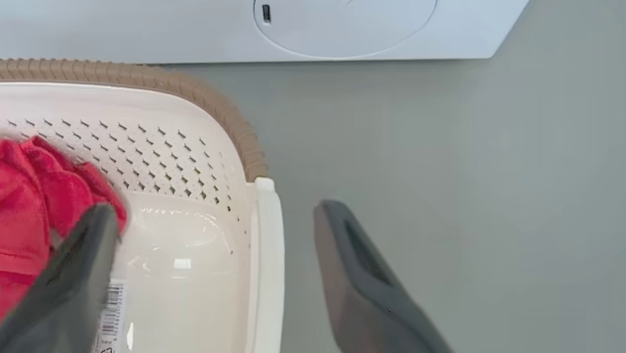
Tell me the distance between the camera and the spot at pixel (35, 219). Give it in cm. Round it. Spell it out.
Answer:
twenty-seven centimetres
The spot at pixel (468, 292) or the spot at pixel (380, 299), which one's closer?
Answer:
the spot at pixel (380, 299)
How far does the spot at pixel (76, 111) lie from the point of view of this shot in cm? Round it. Spell it out.
Answer:
twenty-six centimetres
